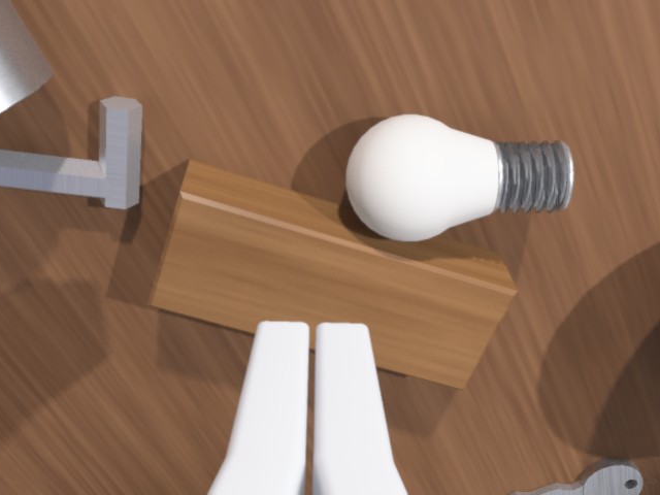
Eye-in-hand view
Prompt: depth from camera for the block at <328, 274>
Give it in centimetres.
Response: 18.4

Prompt: How far apart are the block at <328, 274> and the bulb at <450, 177> in real space, point to point? Give it in centimetres.
Response: 3.8

Prompt: Calculate the distance from the spot at <472, 358> to the hex key at <29, 167>. Give it in centimetres.
Response: 11.8

Prompt: Estimate depth: the spot at <155, 468>. Give it in centimetres.
Response: 24.0

Prompt: Work out how far the bulb at <450, 177> is from the camera's viewpoint. Give it in centimetres.
Response: 16.8

